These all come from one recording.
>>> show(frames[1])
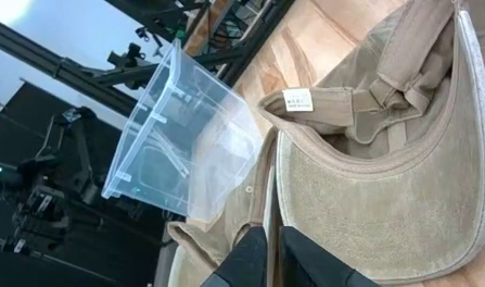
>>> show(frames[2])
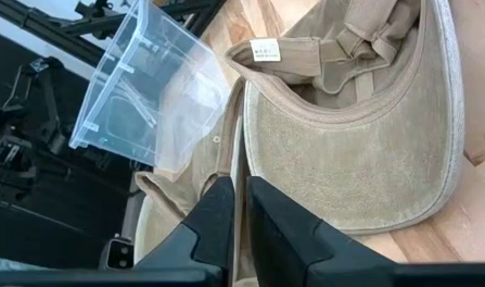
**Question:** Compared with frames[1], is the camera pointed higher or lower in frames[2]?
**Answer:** lower

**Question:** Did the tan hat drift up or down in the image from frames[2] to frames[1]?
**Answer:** down

